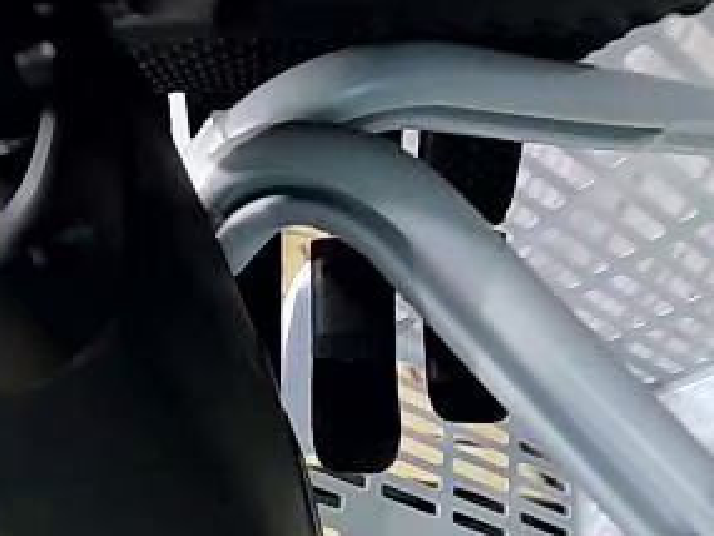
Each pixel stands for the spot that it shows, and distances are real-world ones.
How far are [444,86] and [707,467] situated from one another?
0.170 feet

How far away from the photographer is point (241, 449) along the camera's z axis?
7.6 centimetres

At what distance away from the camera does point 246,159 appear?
8.2cm

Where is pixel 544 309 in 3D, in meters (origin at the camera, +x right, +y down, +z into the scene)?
(0.020, 0.005, 0.084)

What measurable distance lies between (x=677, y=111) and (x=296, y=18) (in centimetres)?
7.6

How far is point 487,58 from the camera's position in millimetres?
86

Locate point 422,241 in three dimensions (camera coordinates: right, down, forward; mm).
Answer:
(7, -3, 83)

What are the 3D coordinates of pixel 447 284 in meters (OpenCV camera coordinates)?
(0.010, 0.002, 0.083)

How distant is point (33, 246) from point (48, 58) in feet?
0.05

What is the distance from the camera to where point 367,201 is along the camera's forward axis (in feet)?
0.27

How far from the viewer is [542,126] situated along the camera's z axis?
99 mm

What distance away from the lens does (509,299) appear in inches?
3.25

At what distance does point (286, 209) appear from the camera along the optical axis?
0.280 ft

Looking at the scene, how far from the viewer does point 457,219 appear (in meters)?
0.08

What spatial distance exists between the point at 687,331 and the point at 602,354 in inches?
12.29

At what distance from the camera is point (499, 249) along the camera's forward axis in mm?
84
